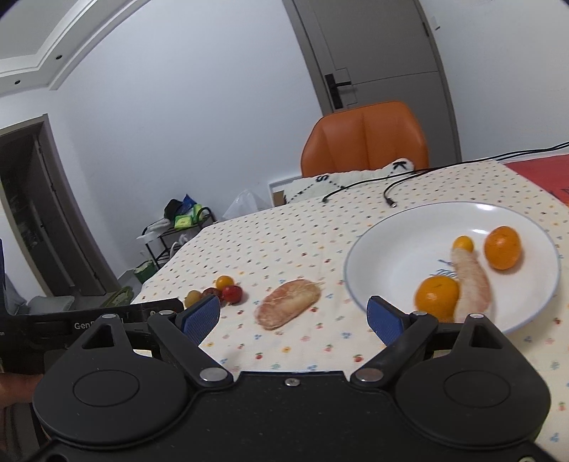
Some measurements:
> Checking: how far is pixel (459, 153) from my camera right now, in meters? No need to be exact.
About 1.5 metres.
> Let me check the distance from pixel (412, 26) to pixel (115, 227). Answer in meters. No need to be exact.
About 3.1 metres.
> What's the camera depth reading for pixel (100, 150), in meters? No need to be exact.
About 1.9 metres.
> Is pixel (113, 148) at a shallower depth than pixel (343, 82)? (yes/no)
No.
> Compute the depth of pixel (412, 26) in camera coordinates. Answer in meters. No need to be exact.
About 1.2 metres.
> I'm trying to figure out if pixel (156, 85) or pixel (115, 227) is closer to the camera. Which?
Pixel (156, 85).
